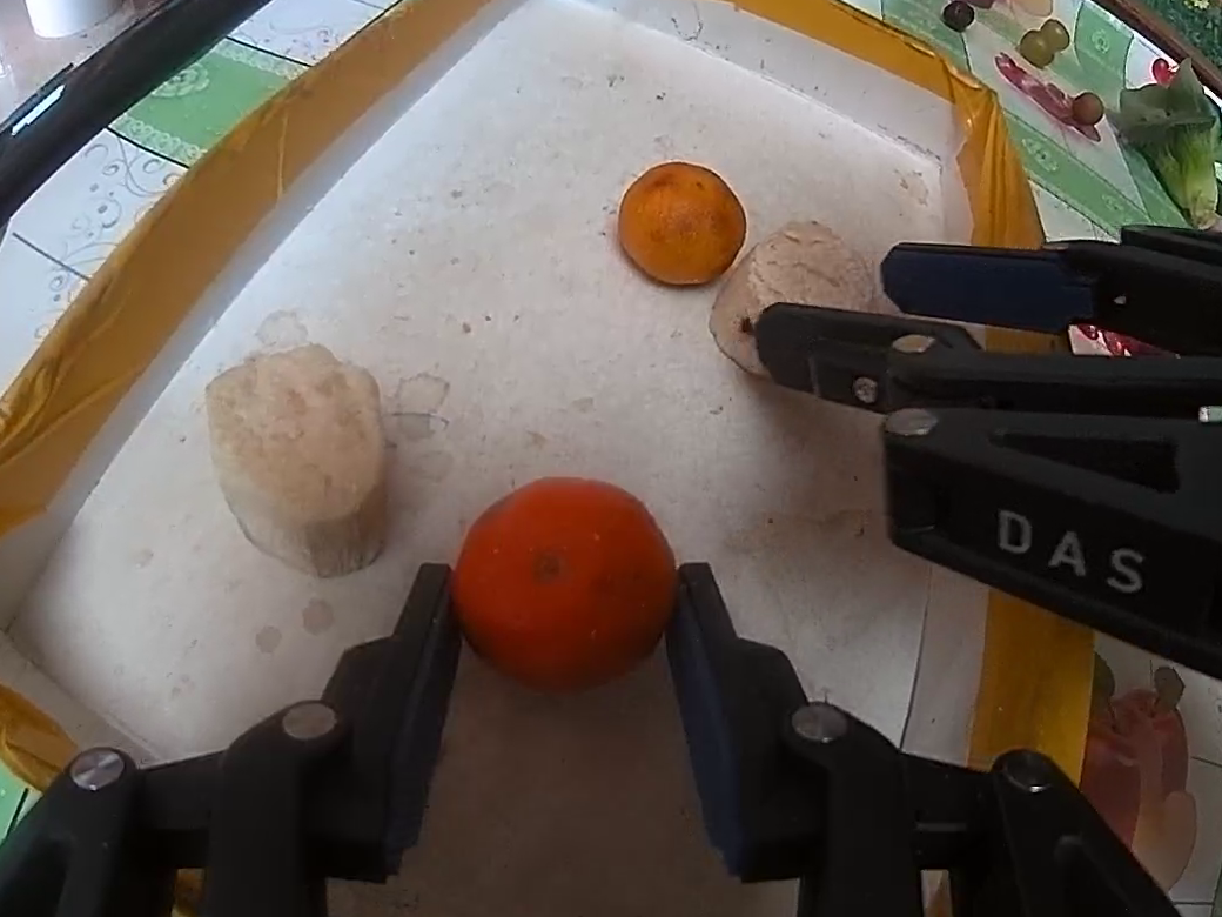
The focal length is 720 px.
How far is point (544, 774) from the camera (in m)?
0.118
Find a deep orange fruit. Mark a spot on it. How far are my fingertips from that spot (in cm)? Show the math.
Where the fingertips would meet: at (558, 585), depth: about 13.1 cm
Deep orange fruit: at (568, 571), depth: about 10.2 cm
Ahead = object depth - fingertip depth = 10.2 - 13.1 = -2.9 cm
Right of the fingertips: about 0.1 cm
Down from the fingertips: about -1.0 cm
Distance = sqrt(ahead^2 + right^2 + down^2) = sqrt((-2.9)^2 + 0.1^2 + (-1.0)^2) = 3.1 cm
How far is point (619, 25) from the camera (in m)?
0.253
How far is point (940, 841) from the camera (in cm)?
6.2
